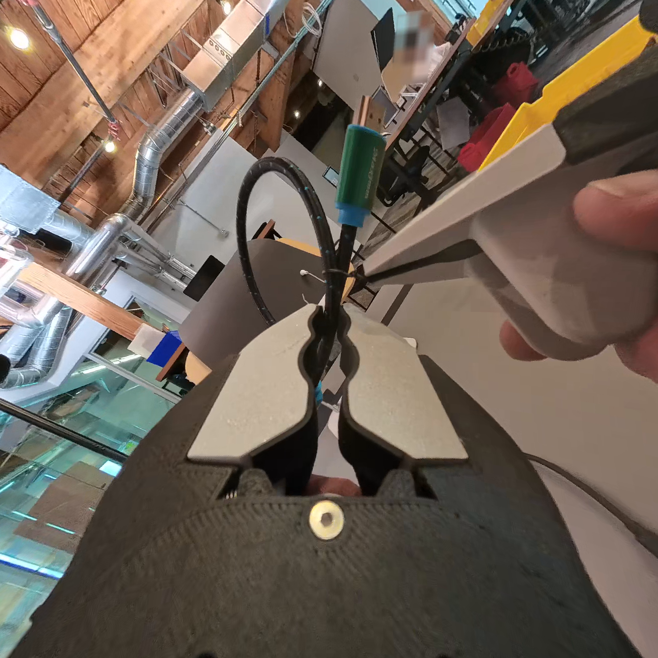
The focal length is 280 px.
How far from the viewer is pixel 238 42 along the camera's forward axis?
293.4cm

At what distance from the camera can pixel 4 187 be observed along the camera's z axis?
5.572 feet

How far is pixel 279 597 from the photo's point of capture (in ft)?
0.134

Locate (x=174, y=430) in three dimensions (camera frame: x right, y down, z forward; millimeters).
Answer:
(-39, 25, 69)

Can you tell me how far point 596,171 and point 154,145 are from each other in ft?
12.469

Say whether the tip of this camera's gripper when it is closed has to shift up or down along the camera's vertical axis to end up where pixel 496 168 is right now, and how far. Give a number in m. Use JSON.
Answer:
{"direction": "up", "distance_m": 0.035}

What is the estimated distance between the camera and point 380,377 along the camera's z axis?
0.276 feet

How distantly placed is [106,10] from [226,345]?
12.558 feet

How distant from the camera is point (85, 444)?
1515mm

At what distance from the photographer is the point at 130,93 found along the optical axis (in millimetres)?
3123

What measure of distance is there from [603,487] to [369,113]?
272 mm

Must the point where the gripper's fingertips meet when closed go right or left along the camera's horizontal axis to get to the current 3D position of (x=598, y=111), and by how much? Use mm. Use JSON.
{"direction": "right", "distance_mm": 63}

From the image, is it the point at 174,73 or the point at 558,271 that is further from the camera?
the point at 174,73

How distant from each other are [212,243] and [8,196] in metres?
2.784

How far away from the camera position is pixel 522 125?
0.430 meters

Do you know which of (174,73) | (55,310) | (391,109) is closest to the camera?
(55,310)

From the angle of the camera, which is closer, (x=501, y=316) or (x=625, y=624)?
(x=625, y=624)

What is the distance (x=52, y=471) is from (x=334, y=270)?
527.4cm

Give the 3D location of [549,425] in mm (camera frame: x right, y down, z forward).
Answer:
(192, 84, 241)

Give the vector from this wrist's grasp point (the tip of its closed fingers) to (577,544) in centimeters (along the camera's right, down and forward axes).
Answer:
(16.7, 15.5, 4.2)

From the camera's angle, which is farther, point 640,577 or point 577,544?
point 577,544

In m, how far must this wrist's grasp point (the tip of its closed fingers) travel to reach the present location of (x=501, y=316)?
0.310

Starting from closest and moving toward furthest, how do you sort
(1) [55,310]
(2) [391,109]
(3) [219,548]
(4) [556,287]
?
1. (3) [219,548]
2. (4) [556,287]
3. (1) [55,310]
4. (2) [391,109]

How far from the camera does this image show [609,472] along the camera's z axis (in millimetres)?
192

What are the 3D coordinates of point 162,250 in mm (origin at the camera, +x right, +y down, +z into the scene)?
(-2297, -1079, 3803)

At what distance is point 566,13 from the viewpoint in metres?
2.635

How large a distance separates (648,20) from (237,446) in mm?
227
